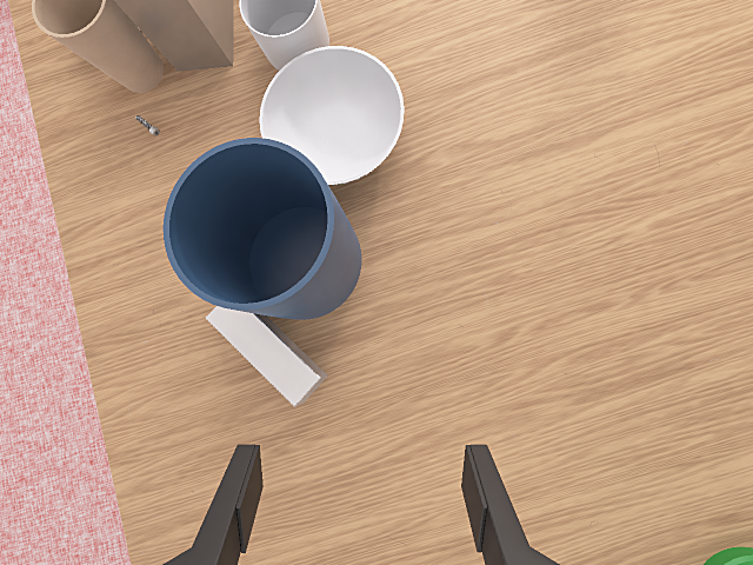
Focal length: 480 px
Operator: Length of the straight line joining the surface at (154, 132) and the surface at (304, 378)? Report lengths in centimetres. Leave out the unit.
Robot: 31.5
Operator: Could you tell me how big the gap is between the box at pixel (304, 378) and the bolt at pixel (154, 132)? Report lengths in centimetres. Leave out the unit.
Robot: 20.4
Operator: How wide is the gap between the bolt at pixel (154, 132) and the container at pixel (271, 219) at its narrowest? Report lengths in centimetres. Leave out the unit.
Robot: 15.9
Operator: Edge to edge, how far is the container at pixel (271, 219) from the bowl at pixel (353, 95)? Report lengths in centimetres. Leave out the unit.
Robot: 0.9
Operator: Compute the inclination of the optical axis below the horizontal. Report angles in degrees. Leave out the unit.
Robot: 80
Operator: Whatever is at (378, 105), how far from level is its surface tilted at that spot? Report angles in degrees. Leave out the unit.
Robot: 38
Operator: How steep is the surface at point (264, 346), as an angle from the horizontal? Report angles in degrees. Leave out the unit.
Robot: 0
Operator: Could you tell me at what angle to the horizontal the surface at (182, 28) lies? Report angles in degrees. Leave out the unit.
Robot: 90
